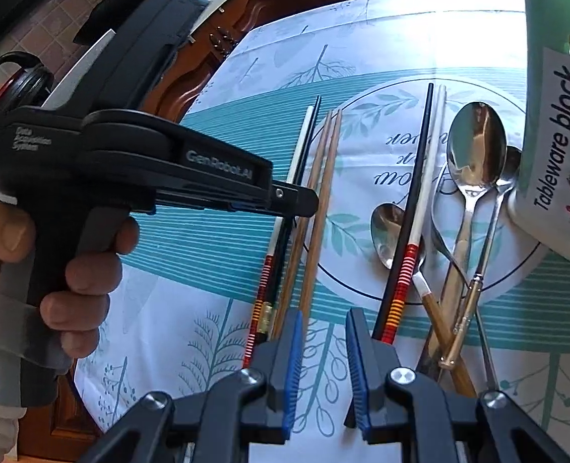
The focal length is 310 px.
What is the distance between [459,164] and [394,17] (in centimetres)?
26.9

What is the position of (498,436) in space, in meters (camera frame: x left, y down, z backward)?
(-0.042, 0.043, -0.041)

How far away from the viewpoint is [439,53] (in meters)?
0.234

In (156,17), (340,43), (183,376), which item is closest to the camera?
(156,17)

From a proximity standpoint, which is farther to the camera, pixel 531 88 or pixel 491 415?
pixel 531 88

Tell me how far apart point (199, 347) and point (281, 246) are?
0.104 metres

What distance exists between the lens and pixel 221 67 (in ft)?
1.523

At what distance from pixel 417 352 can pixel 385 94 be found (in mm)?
211

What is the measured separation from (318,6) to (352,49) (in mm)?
638

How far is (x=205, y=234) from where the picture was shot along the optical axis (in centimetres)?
27.5

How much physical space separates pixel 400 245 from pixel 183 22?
0.161 meters

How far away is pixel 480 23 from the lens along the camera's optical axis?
227mm

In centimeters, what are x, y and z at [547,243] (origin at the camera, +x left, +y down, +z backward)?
(-13.9, 0.6, -12.1)

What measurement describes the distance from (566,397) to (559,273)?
0.069 metres

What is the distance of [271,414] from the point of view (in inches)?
2.56

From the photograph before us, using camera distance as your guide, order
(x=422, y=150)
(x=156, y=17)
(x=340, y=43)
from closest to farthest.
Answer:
1. (x=156, y=17)
2. (x=422, y=150)
3. (x=340, y=43)

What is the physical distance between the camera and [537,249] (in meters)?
0.128

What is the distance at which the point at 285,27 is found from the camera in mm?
423

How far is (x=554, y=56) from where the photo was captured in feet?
0.176

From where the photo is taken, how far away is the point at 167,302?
0.861 ft

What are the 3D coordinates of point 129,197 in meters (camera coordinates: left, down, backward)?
(0.067, -0.014, -0.120)

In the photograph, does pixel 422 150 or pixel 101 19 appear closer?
pixel 422 150

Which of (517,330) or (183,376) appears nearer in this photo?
(517,330)
